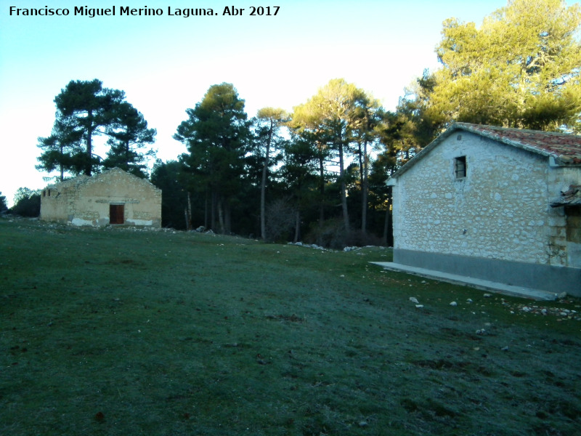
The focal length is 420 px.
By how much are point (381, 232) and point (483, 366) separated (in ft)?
111

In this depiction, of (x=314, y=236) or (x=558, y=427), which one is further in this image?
(x=314, y=236)

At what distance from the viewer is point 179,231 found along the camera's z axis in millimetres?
29016

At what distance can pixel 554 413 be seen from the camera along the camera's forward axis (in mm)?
4090

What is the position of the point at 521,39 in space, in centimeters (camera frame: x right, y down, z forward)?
(1322, -1019, 2425)

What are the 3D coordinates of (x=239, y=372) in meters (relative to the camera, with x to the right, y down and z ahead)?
(-0.53, 1.60, 4.41)

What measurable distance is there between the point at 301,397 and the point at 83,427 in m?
1.83

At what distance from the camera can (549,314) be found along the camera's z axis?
895 centimetres

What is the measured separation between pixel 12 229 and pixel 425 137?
973 inches

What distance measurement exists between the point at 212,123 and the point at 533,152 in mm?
29064

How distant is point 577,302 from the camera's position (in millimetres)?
9766

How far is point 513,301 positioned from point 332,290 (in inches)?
171

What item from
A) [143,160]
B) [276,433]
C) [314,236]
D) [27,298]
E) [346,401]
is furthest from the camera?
[143,160]

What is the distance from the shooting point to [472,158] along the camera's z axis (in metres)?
13.2

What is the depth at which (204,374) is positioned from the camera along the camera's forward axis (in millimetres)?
4273

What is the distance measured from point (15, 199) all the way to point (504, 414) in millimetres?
58455

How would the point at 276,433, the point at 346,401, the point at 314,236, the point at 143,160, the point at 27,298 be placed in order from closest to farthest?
1. the point at 276,433
2. the point at 346,401
3. the point at 27,298
4. the point at 314,236
5. the point at 143,160

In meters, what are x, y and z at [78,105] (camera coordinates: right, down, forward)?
(-18.44, -9.77, 36.97)

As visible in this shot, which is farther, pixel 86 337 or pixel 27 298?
pixel 27 298

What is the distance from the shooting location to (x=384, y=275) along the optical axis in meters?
14.4

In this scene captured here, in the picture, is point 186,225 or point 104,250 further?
point 186,225

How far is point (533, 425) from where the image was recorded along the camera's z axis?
3799mm

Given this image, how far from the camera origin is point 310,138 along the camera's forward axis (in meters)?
34.2
